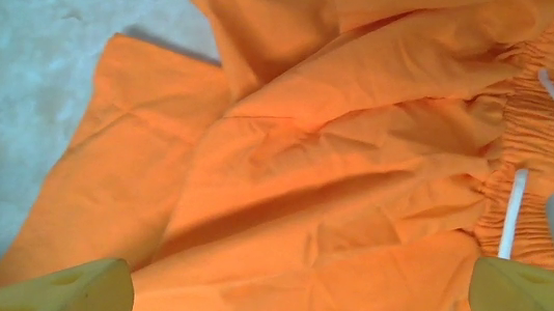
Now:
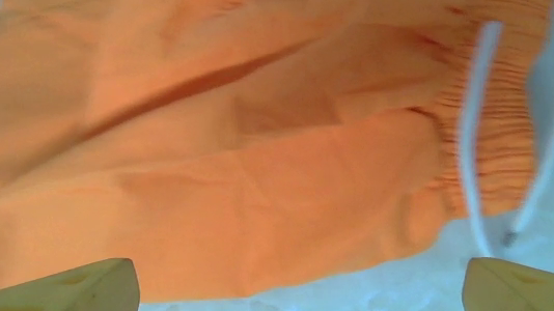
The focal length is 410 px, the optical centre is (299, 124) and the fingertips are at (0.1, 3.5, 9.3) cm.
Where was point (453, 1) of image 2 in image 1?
[489, 146]
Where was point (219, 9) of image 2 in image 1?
[297, 139]
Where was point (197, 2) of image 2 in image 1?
[279, 133]
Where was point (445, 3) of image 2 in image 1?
[483, 148]
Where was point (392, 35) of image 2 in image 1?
[442, 173]
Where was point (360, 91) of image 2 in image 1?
[416, 217]
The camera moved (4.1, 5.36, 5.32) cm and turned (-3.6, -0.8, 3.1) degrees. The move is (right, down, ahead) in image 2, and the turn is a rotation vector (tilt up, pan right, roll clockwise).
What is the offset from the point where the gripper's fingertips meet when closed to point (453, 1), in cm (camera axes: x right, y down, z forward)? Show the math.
Match in image 1: (489, 146)
Lens distortion: small
Corrected for the turn = (489, 146) rotated by (3.6, 0.8, -3.1) degrees = (496, 110)
Disparity in y = 110 - 1 = 109 px
Pixels from centre = 110 - 124 = -14 px
Depth = (focal length × move down - pixels from centre × move ahead) / disparity = (410 × 5.36 - (-14) × 5.32) / 109 = (2197.6 - (-74.48)) / 109 = 2272.08 / 109 = 20.8 cm
Right of the camera = (x - centre x) × depth / focal length = (453 - 299) × 20.8 / 410 = 7.8 cm
Down from the camera = (y - centre y) × depth / focal length = (1 - 124) × 20.8 / 410 = -6.2 cm
Offset = (right, down, depth) - fingertips = (7.8, -6.2, 20.8) - (0.1, 3.5, 9.3) = (7.7, -9.7, 11.5) cm
If I closed now, would that point be between the fingertips? no
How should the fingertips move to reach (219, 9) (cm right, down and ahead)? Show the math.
Match in image 1: (297, 139)
Lens distortion: small
Corrected for the turn = (297, 139) rotated by (3.6, 0.8, -3.1) degrees = (303, 113)
Disparity in y = 113 - 9 = 104 px
Pixels from centre = 113 - 124 = -11 px
Depth = (focal length × move down - pixels from centre × move ahead) / disparity = (410 × 5.36 - (-11) × 5.32) / 104 = (2197.6 - (-58.52)) / 104 = 2256.12 / 104 = 21.7 cm
Right of the camera = (x - centre x) × depth / focal length = (219 - 299) × 21.7 / 410 = -4.2 cm
Down from the camera = (y - centre y) × depth / focal length = (9 - 124) × 21.7 / 410 = -6.1 cm
Offset = (right, down, depth) - fingertips = (-4.2, -6.1, 21.7) - (0.1, 3.5, 9.3) = (-4.3, -9.6, 12.4) cm
If I closed now, would that point be between the fingertips? no
